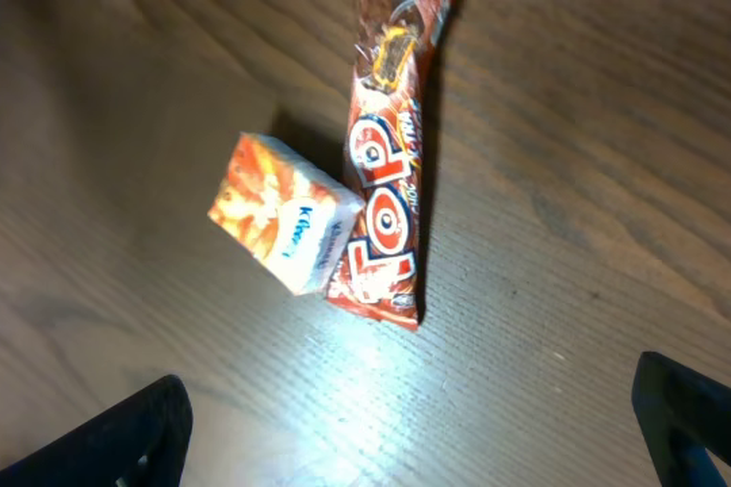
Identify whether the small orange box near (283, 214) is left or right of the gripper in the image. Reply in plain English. Aligning the TCP with the small orange box requires a shift to the left.
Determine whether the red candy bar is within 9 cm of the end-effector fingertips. nope
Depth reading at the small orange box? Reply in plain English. Seen from the camera, the small orange box lies at a depth of 20.6 cm.
